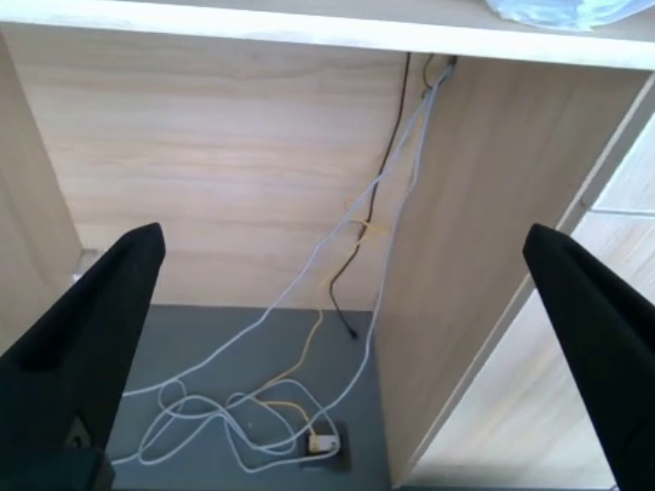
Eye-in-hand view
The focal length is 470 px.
which of the spot at (x=575, y=351) and the spot at (x=276, y=169) does the camera see from farther away
the spot at (x=276, y=169)
which of the spot at (x=206, y=313) and the spot at (x=79, y=166) does the camera see from farther away
the spot at (x=206, y=313)
the depth at the spot at (x=200, y=136) in cm? Spell it out.
ninety centimetres
Find the depth of the spot at (x=453, y=20). (Unit: cm) Spell it out.
twenty-nine centimetres
So how far away from us is the spot at (x=631, y=16) in this picture in cm? Spell it out.
thirty-three centimetres
Can you estimate how far the spot at (x=453, y=20) is from the spot at (x=631, y=16) in cm? Spell it out.
fourteen centimetres
